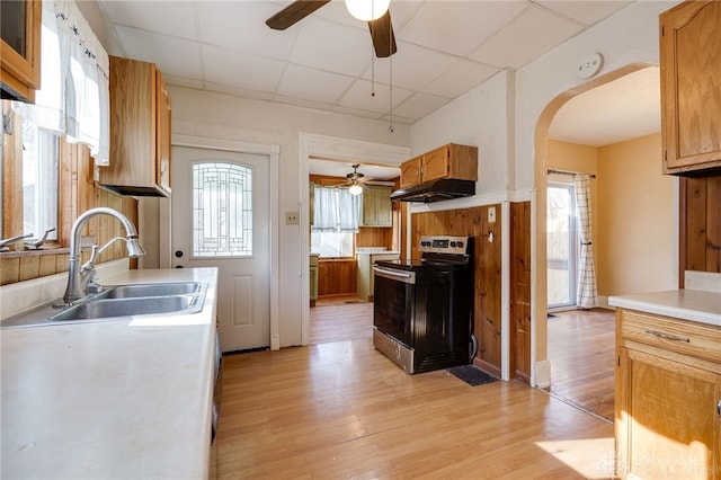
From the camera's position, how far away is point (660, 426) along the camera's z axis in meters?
1.35

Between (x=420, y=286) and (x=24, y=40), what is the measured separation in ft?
8.34

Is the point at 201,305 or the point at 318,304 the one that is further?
the point at 318,304

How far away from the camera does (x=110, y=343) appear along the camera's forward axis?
31.5 inches

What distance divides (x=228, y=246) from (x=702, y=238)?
3.48 meters

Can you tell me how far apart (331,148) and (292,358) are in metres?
2.20

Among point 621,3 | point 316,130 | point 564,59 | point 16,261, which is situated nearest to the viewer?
point 16,261

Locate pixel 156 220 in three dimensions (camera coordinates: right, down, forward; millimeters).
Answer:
(-1869, -180, 2982)

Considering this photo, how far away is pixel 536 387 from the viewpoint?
98.7 inches

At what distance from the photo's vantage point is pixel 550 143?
16.1 ft

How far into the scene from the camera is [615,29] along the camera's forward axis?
2.02m

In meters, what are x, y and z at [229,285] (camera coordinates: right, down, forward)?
(-1.30, 0.45, 3.23)

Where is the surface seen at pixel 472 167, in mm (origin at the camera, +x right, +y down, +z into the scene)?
(1022, -662, 2975)

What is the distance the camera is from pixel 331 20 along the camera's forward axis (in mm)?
2062

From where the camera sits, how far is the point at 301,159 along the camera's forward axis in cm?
342

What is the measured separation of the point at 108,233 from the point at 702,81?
10.9ft

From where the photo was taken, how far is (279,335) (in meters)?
3.34

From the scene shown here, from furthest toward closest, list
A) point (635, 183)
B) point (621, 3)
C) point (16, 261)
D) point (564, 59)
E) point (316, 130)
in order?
point (635, 183), point (316, 130), point (564, 59), point (621, 3), point (16, 261)

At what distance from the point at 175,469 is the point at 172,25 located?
103 inches

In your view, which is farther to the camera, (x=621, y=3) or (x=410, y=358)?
(x=410, y=358)

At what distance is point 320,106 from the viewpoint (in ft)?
11.2

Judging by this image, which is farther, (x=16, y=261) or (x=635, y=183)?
(x=635, y=183)

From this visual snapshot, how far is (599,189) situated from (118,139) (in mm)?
6147
